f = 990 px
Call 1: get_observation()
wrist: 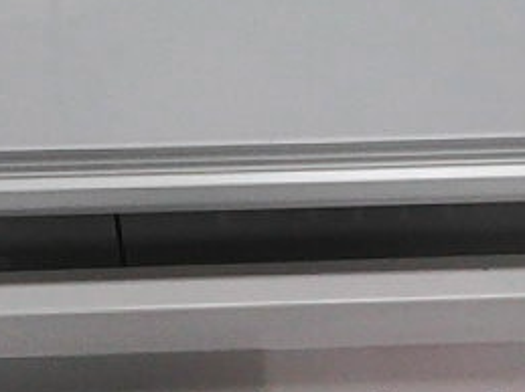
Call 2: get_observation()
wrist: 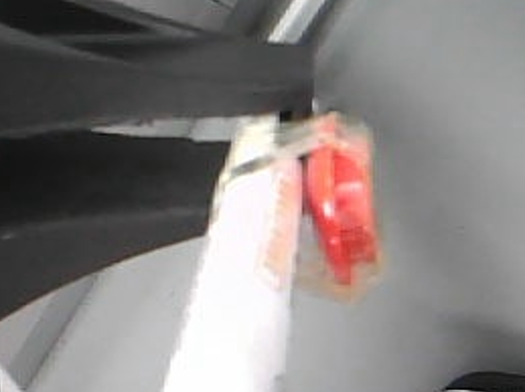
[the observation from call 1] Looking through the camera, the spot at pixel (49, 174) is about 28.1 cm away.
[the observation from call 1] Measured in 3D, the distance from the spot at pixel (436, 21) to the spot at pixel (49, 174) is 11.5 cm.
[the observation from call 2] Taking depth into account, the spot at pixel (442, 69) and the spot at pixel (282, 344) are 112.0 cm apart.
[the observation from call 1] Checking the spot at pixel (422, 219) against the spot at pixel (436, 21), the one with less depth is the spot at pixel (436, 21).
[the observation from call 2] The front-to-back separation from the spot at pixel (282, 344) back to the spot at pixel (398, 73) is 111.8 cm.
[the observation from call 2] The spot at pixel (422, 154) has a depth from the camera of 121.5 cm.
